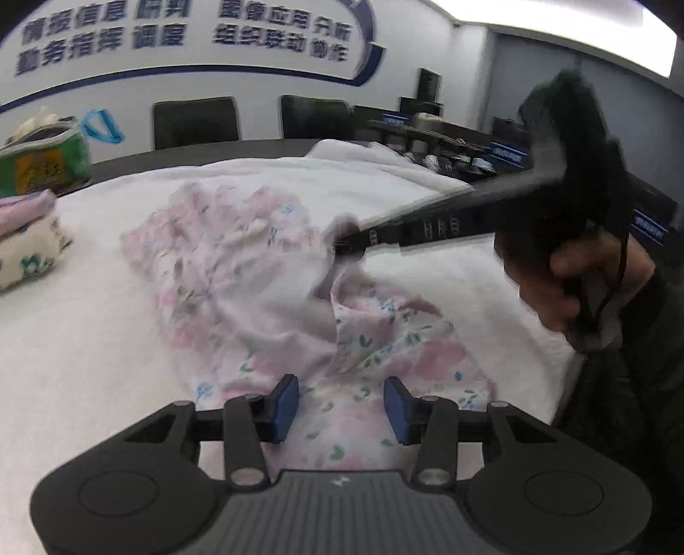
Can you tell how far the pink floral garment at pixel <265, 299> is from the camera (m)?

0.18 m

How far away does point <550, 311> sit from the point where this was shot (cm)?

17 cm

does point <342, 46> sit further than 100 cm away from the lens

yes

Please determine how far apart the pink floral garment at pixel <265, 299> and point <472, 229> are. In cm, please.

12 cm

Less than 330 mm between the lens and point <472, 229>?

yes

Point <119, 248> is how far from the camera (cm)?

27 cm

